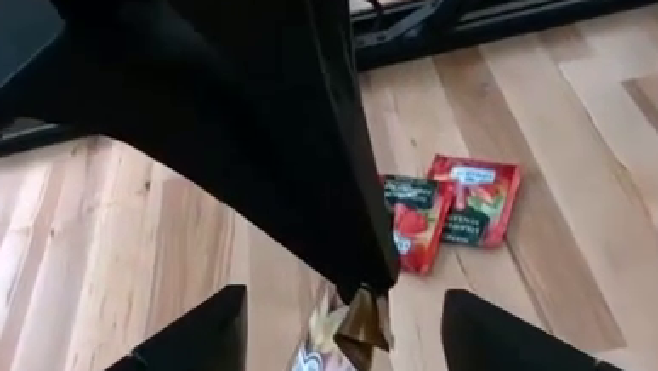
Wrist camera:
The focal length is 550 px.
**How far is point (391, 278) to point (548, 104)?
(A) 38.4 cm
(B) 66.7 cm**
A

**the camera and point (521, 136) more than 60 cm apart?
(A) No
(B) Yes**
A

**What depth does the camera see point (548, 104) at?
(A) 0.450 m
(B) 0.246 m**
A

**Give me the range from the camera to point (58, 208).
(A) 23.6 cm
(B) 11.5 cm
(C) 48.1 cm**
C

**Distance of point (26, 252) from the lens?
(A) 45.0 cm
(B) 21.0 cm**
A

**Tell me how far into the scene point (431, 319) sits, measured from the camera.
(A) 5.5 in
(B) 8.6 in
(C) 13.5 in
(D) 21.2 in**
C

